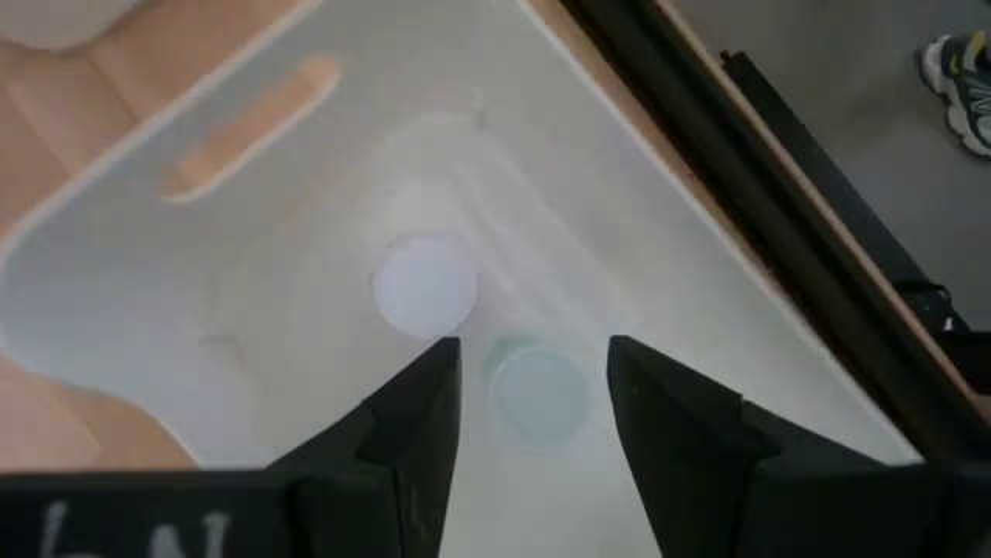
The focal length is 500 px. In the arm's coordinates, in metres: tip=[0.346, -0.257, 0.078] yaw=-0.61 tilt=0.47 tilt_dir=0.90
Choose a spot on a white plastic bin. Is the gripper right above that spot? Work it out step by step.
White plastic bin: at (188, 303)
Where the gripper would land: (520, 354)
Gap right in the image ≈ -0.120 m
Gap up in the image ≈ 0.017 m
Image right, in the arm's axes = (cos(yaw), sin(yaw)) = (cos(-0.61), sin(-0.61)) = (0.820, -0.573)
Image up, in the arm's axes = (-sin(yaw), cos(yaw)) = (0.573, 0.820)
Move = gap right * image right + gap up * image up = -0.120 * (0.820, -0.573) + 0.017 * (0.573, 0.820) = (-0.089, 0.083) m
Target = tip + move = (0.346, -0.257) + (-0.089, 0.083) = (0.257, -0.174) m
Length of the move = sqrt((-0.089)^2 + 0.083^2) = 0.122 m
Lined up (within 0.02 m)? 0.122 >= 0.02, so no
